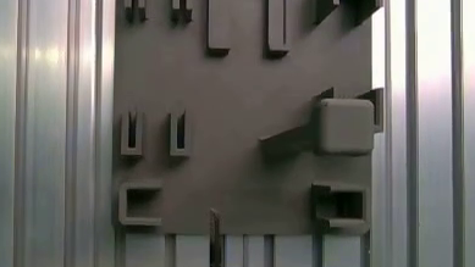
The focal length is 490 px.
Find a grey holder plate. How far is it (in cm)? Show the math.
Pixel: (248, 110)
Edge pixels: (115, 96), (381, 100)
Apparent size = √((381 - 115)² + (100 - 96)²) = 266 px
Physical size ≈ 19.9 cm
Distance from the camera = focal length × physical size / apparent size = 490 × 19.9 / 266 = 36.7 cm
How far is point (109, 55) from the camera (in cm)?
38.3
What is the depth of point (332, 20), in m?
0.39
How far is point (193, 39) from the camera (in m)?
0.38
